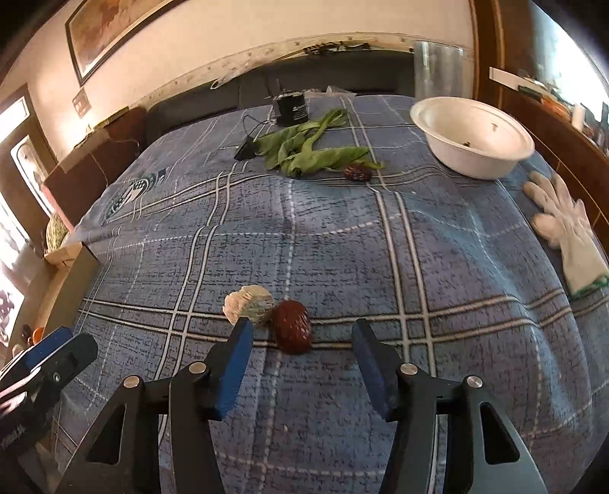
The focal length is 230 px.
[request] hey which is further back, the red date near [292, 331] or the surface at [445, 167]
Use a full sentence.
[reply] Looking at the red date near [292, 331] and the surface at [445, 167], the one further back is the surface at [445, 167].
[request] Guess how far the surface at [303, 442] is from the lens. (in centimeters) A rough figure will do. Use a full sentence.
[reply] The distance from the camera to the surface at [303, 442] is 9 cm.
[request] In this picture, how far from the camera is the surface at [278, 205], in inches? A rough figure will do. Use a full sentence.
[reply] In camera coordinates, the surface at [278, 205] has a depth of 8 in.
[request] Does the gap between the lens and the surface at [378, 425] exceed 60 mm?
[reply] Yes.
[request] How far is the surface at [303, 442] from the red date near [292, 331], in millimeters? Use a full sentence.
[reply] The 3D distance between the surface at [303, 442] and the red date near [292, 331] comes to 61 mm.
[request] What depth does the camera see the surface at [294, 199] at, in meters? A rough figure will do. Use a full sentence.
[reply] The distance between the lens and the surface at [294, 199] is 0.19 m.
